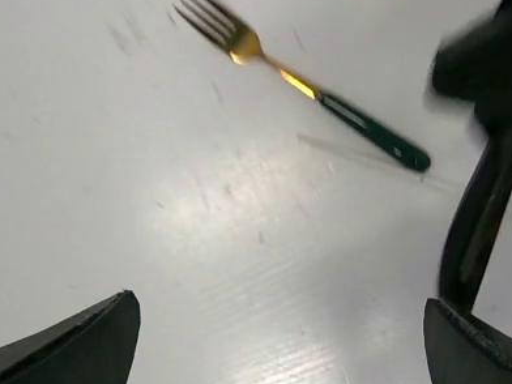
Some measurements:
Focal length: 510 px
To line up with the dark handle at pixel (413, 157), the gripper must shift right.
The left-right offset of the fork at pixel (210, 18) with respect to the end effector is 57 mm to the left.
The gripper's remaining advance to be level with the fork is 251 mm.
Along the tool axis, the dark handle at pixel (413, 157) sits beyond the tool tip by 177 mm.
